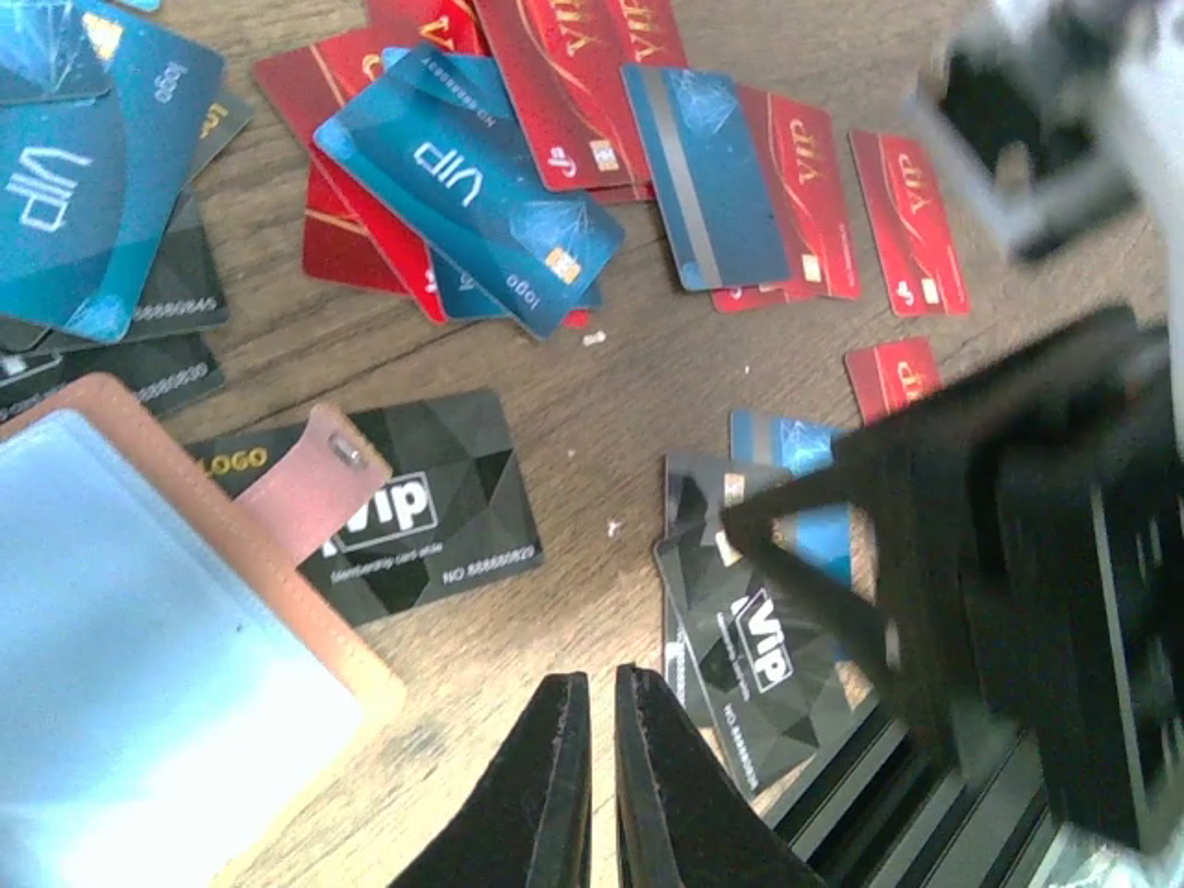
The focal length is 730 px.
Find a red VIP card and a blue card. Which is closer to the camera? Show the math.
Red VIP card: at (914, 241), depth ≈ 32.3 cm
Blue card: at (426, 139), depth ≈ 21.4 cm
Comparison: 21.4 < 32.3
Closer to the camera: blue card
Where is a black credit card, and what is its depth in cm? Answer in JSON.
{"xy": [174, 370], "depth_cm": 17.2}
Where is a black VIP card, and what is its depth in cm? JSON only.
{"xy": [450, 528], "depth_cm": 19.7}
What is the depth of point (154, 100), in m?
0.180
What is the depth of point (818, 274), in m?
0.286
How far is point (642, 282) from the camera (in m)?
0.245
